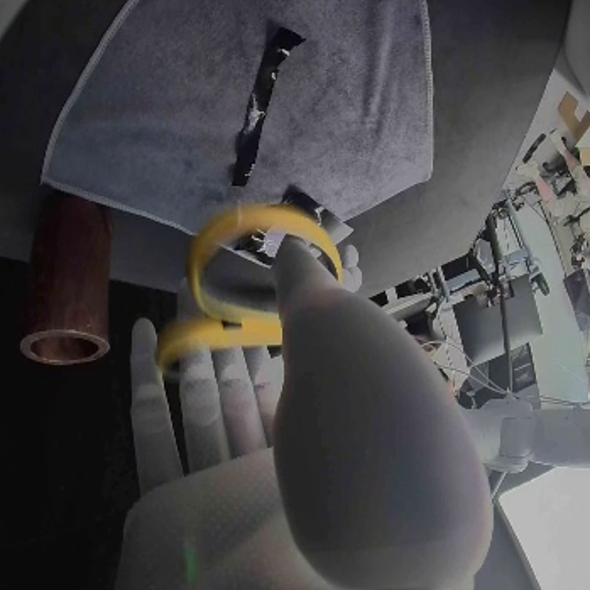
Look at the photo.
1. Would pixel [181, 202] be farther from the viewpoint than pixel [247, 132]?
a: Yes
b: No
a
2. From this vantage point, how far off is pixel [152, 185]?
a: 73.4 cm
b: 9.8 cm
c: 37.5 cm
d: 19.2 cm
d
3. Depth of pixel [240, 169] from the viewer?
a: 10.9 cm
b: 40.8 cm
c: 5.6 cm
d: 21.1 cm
d
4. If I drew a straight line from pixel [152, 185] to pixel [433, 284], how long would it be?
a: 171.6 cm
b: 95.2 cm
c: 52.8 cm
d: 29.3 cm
a
